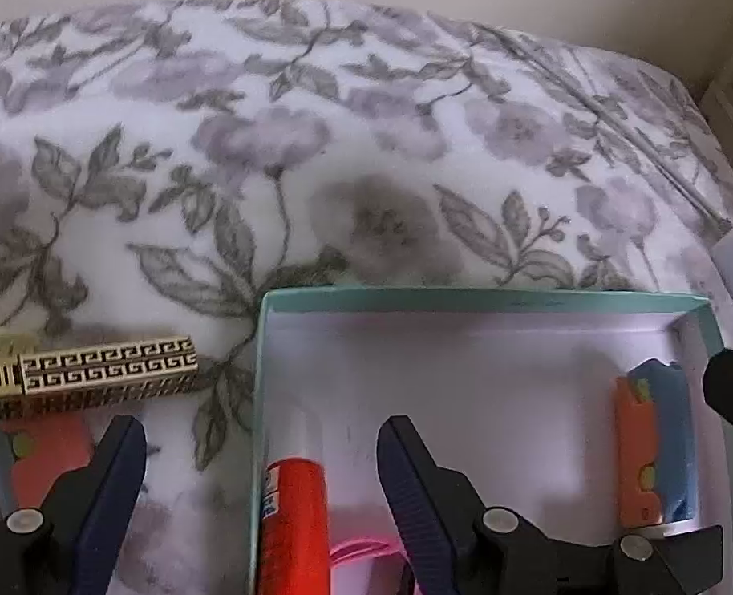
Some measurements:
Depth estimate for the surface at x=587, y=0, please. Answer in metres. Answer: 0.352 metres.
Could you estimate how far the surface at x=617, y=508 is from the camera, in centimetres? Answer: 18.9 centimetres.
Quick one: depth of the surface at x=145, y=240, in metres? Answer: 0.204 metres.
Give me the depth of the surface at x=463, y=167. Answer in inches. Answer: 10.3 inches.
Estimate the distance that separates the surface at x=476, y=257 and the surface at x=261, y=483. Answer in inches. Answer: 5.7 inches.
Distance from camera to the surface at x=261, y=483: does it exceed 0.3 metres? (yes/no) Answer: No.
